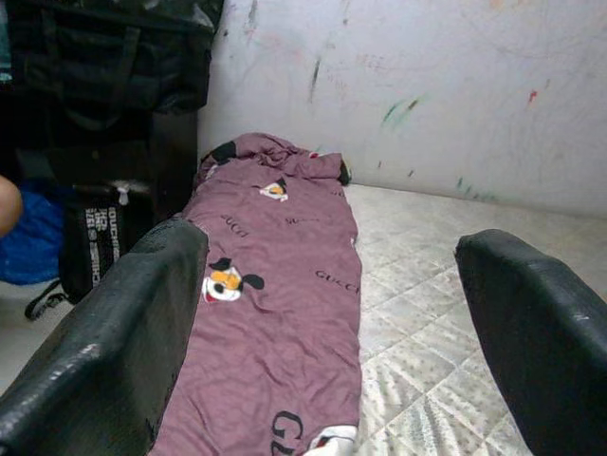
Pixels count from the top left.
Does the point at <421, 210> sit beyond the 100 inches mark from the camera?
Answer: no
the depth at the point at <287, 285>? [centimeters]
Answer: about 77 centimeters
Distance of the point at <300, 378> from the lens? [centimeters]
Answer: about 57 centimeters
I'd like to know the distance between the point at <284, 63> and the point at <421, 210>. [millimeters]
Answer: about 680 millimeters
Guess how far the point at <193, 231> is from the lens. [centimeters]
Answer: about 9 centimeters
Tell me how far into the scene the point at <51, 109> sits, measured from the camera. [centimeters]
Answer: about 103 centimeters
